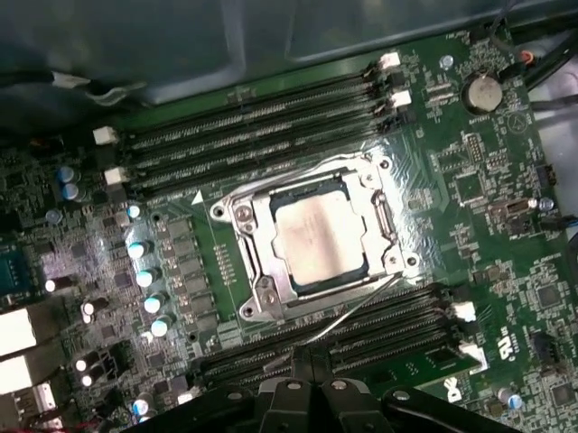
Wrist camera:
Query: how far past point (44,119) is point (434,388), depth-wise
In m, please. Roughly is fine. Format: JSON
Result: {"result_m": 0.03}
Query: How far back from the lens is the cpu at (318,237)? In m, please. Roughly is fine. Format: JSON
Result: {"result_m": 0.19}
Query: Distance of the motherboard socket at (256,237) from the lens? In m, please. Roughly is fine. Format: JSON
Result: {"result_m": 0.19}
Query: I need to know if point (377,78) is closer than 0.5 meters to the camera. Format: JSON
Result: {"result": true}
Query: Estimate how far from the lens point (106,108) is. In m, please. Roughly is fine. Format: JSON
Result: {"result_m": 0.18}
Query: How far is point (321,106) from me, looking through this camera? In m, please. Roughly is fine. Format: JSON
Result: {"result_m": 0.19}
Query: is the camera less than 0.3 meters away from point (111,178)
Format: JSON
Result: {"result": true}
